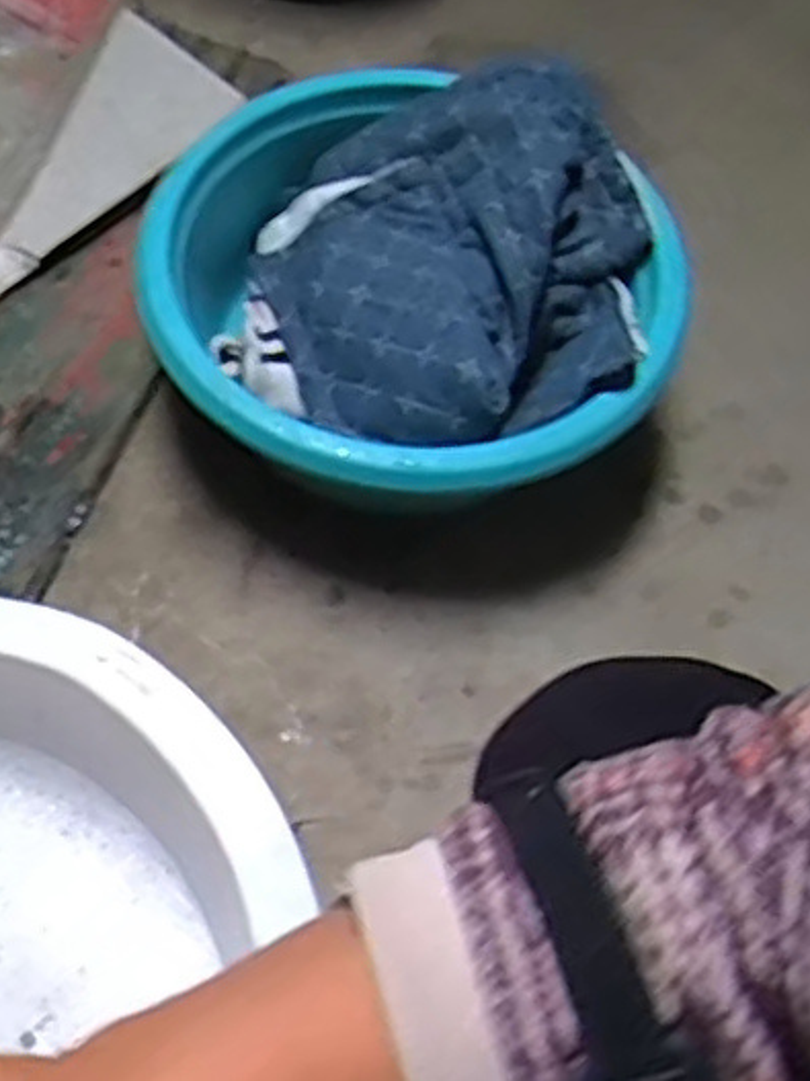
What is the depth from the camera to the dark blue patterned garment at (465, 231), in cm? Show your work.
Edge pixels: (251, 253), (653, 253)
Physical size across the view ≈ 30.2 cm
Size in the image = 653 - 251 = 402 px
Focal length ≈ 1220 px
Distance from the camera = focal length × physical size / size in the image = 1220 × 30.2 / 402 = 91.7 cm
